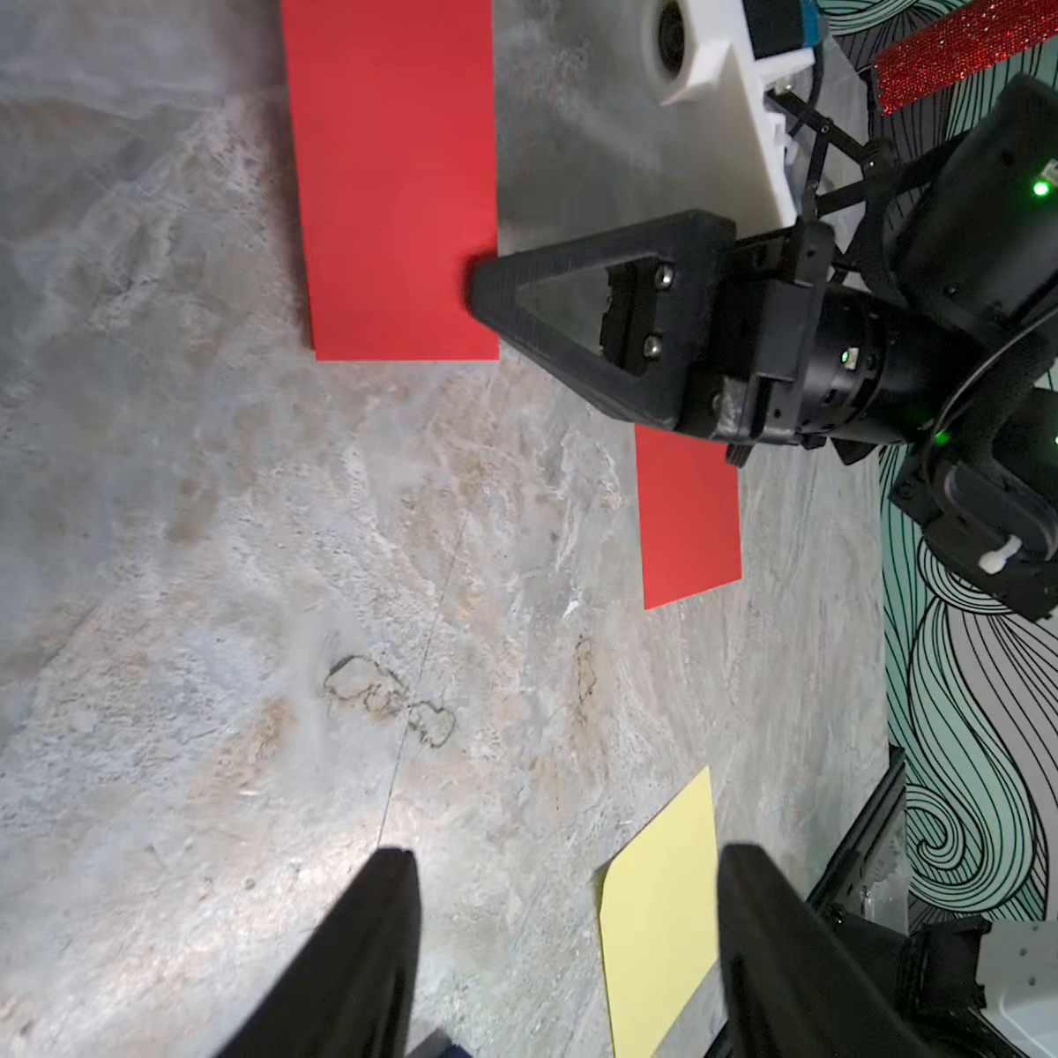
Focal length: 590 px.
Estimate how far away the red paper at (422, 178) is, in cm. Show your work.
Physical size ≈ 5.7 cm
Edge pixels: (298, 182), (496, 176)
Size in the image = √((496 − 298)² + (182 − 176)²) = 198 px
Depth = focal length × physical size ÷ size in the image = 590 × 5.7 ÷ 198 = 17.0 cm
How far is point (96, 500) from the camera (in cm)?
15.2
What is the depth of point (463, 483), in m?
0.24
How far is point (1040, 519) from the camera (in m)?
0.21
